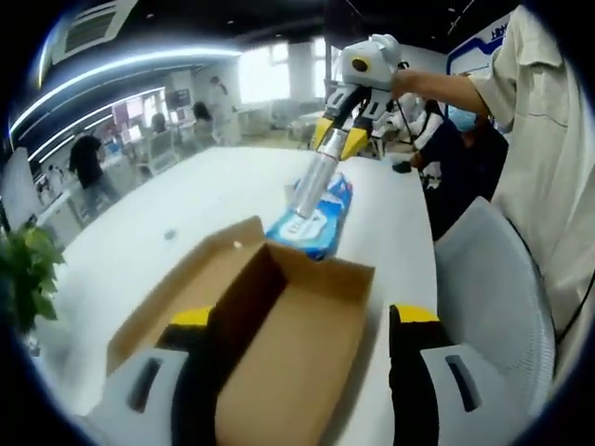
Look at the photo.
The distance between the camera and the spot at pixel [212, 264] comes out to 33.3 cm.
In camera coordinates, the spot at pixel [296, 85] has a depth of 402.2 cm.
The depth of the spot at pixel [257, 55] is 371.2 cm.
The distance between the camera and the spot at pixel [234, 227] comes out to 30.8 cm.
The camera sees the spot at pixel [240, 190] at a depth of 58.7 cm.
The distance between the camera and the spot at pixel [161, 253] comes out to 36.9 cm.
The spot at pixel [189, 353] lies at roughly 5.5 cm from the camera.
